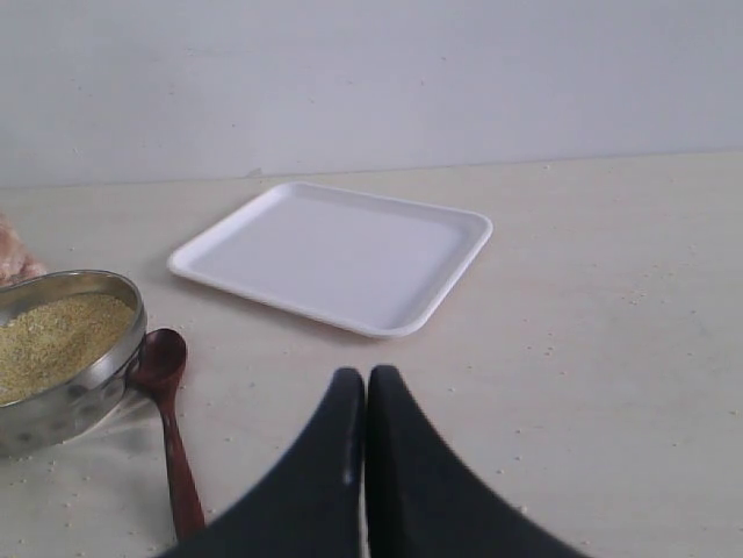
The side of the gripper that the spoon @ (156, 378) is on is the left.
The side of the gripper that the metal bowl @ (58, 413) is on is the left.
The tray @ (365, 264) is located 39.1 cm from the end effector's fingertips.
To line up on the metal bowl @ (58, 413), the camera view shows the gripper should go down.
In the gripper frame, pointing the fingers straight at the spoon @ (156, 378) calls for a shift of 14.1 cm to the left and 14.3 cm down.
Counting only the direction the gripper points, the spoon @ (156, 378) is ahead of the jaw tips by 23.7 cm.
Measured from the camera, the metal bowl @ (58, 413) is 33.0 cm away.
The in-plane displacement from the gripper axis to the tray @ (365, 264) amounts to 0.1 cm to the right and 11.5 cm down.
